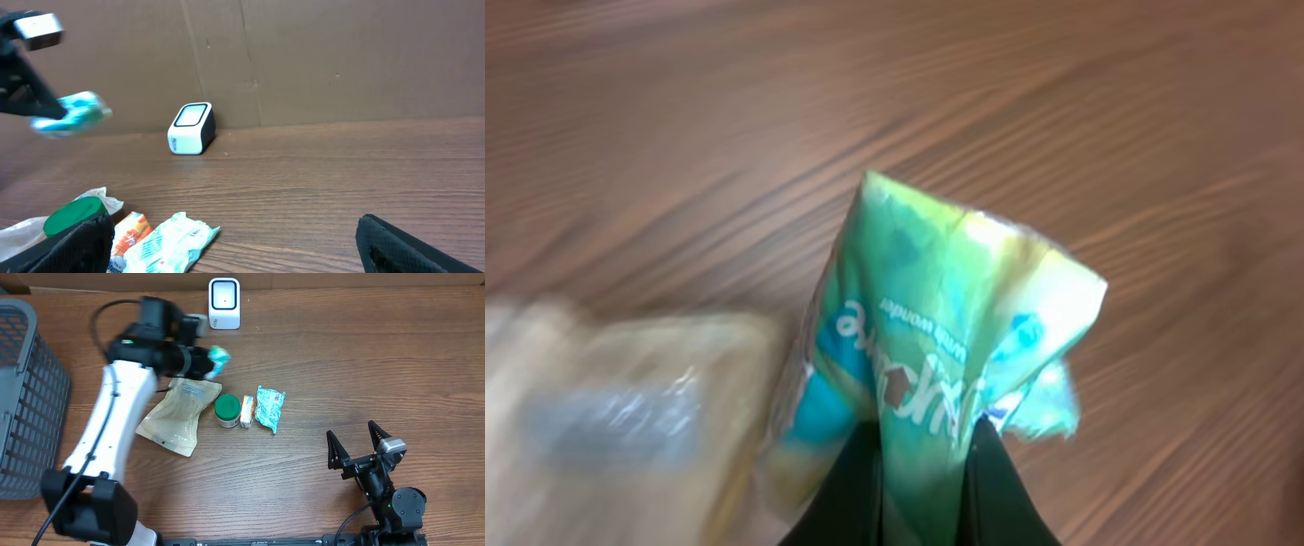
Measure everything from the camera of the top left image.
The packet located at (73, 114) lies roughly 0.305 m from the fingertips.
